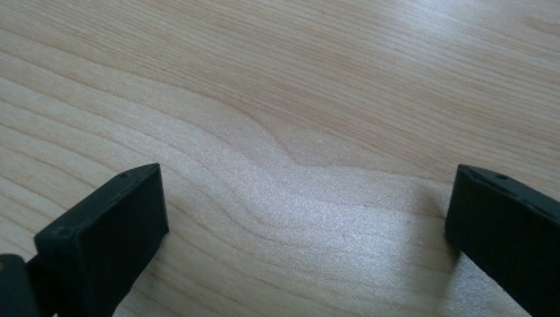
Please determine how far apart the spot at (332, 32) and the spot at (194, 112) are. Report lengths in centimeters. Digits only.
7.2
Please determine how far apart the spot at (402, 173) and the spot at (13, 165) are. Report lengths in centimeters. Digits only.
14.3
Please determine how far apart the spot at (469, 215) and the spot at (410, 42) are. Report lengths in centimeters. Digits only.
8.6
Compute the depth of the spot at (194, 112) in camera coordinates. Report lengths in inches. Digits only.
4.5
